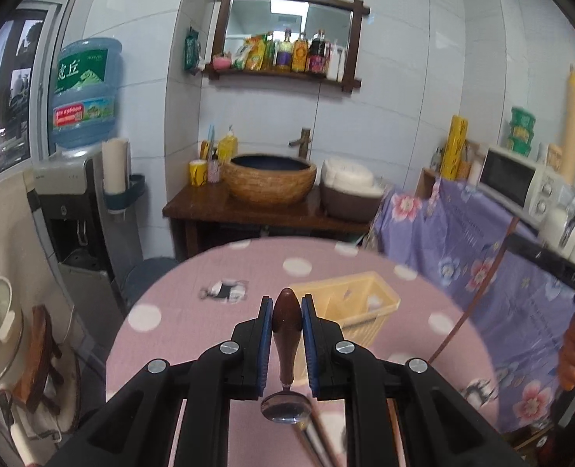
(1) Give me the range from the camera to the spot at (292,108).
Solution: 1064 millimetres
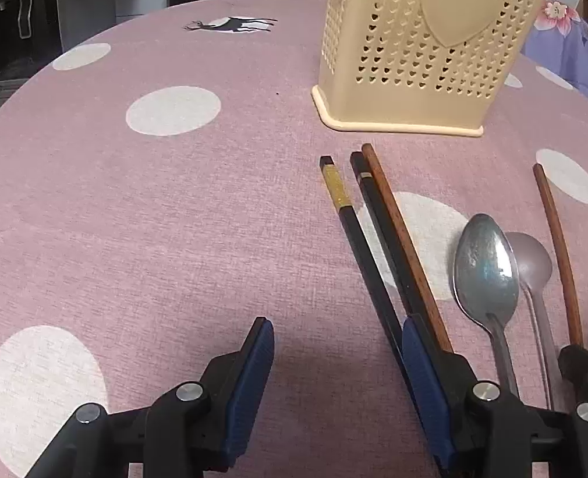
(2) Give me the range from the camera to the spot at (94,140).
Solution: 207 millimetres
